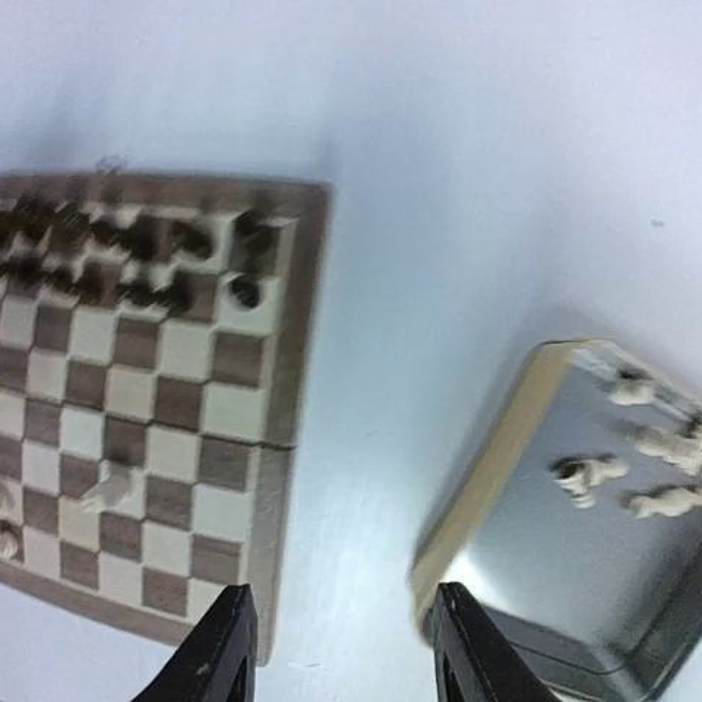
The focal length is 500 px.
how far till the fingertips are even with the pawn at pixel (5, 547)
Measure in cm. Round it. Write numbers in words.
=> Twelve centimetres
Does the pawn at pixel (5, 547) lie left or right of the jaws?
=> Left
